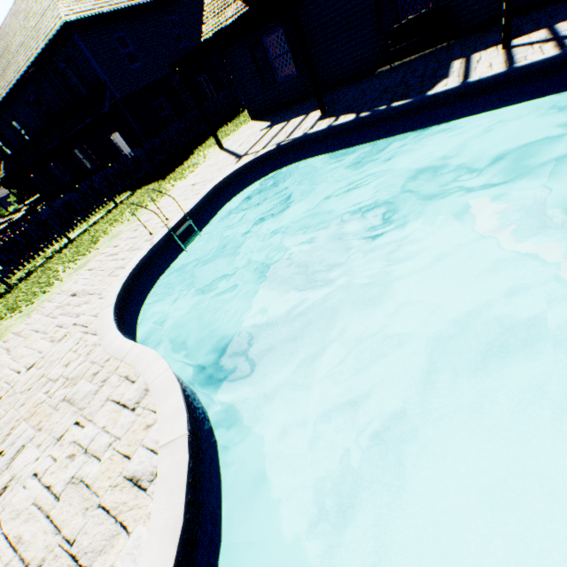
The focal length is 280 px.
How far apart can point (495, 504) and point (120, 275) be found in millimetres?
7409

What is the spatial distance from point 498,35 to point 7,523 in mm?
13522

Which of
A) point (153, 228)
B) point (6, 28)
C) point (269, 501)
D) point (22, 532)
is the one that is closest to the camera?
point (22, 532)

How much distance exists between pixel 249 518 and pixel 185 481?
1278 mm

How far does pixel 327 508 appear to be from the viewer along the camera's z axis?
3992mm

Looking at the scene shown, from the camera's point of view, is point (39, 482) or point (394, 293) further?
point (394, 293)

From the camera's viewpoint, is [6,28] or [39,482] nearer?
[39,482]

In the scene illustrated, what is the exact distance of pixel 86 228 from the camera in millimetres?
12156

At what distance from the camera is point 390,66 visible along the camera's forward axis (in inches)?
388

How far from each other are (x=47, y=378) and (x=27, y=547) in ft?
8.58

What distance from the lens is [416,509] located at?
362 centimetres

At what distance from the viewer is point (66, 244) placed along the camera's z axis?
37.2 feet

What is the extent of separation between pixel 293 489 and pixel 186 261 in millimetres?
5825

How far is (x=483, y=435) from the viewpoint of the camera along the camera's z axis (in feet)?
12.7

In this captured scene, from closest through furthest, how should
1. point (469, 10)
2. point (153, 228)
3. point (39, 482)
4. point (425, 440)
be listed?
point (39, 482) → point (425, 440) → point (153, 228) → point (469, 10)

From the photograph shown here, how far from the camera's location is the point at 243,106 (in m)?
17.6

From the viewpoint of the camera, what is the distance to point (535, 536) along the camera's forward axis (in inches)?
122

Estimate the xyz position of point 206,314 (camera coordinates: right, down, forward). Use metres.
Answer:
(-2.27, 0.91, 8.41)

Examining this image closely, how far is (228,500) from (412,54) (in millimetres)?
13365

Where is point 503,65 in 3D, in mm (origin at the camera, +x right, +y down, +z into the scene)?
(4759, -4721, 6129)

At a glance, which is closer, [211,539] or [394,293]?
[211,539]

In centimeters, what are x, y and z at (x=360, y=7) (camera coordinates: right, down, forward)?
(258, -929, 955)

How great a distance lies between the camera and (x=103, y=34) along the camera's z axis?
1554 centimetres
